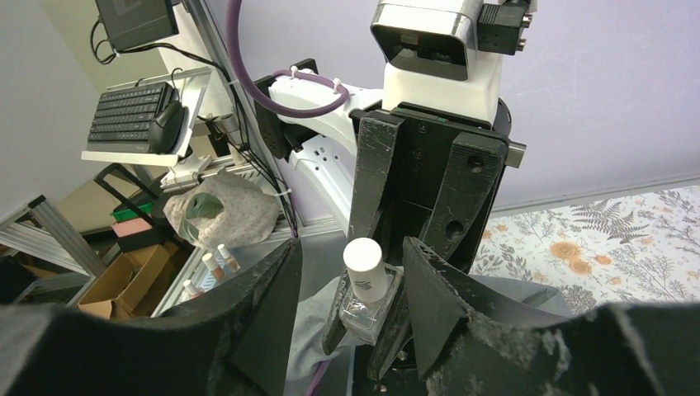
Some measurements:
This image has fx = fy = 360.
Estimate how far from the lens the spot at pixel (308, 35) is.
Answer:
I'd say 64.5 centimetres.
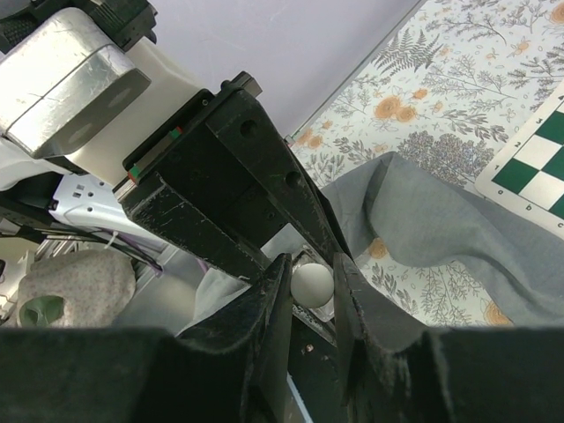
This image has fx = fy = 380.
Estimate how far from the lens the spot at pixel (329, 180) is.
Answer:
I'd say 62.2 centimetres.
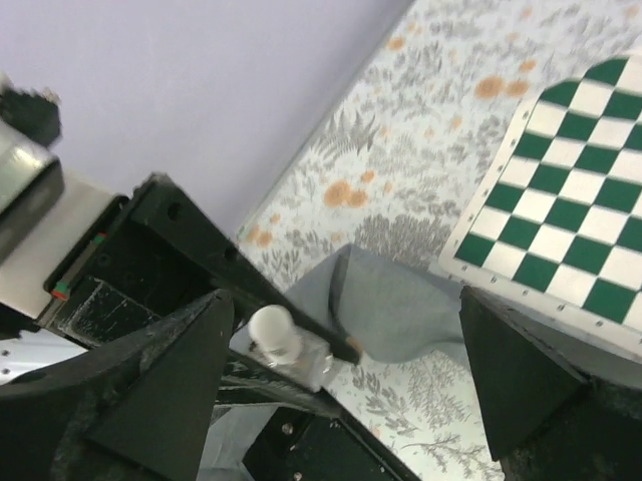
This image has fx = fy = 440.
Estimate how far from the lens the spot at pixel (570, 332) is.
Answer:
I'd say 40.5 centimetres.
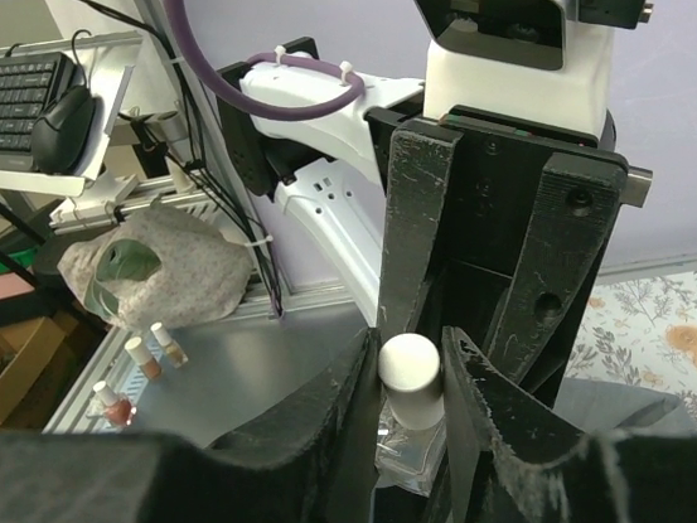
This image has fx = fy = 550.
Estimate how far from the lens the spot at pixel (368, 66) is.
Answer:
I'd say 66.4 centimetres.
